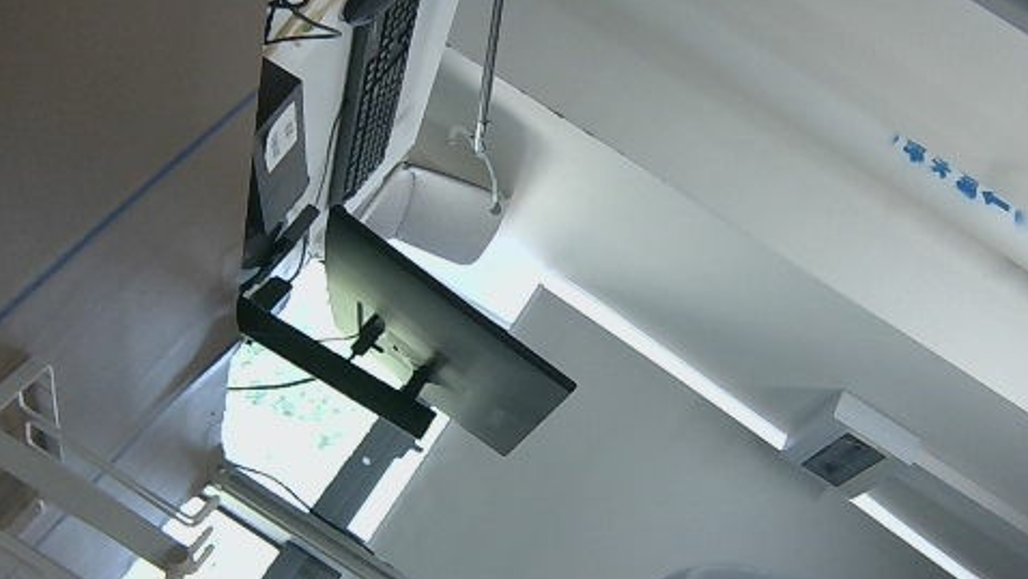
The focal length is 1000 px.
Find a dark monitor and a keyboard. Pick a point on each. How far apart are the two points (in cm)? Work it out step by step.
Dark monitor: at (433, 343), depth ≈ 115.8 cm
Keyboard: at (381, 44), depth ≈ 126.2 cm
Offset in the image plane ≈ 38.0 cm
Depth offset = 126.2 - 115.8 = 10.4 cm
Distance = sqrt(offset in the image plane^2 + depth offset^2) = sqrt(38.0^2 + 10.4^2) = 39.4 cm
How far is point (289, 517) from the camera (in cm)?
137.5
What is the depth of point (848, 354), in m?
2.51
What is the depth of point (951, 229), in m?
2.51
